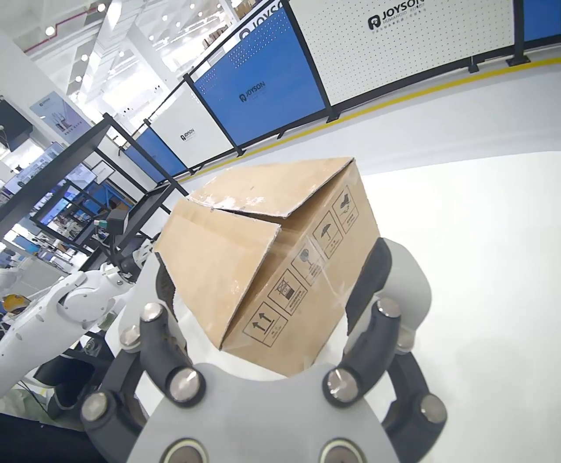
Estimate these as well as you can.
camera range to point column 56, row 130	240 cm
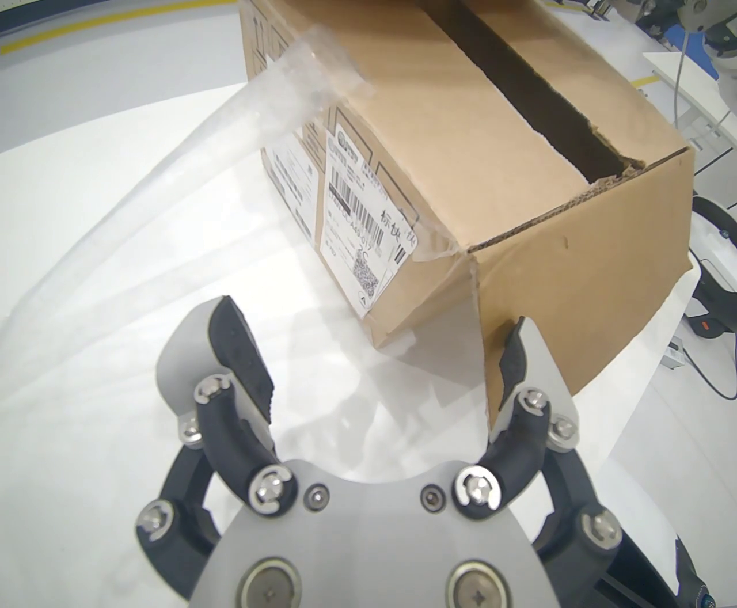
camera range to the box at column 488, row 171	13 cm
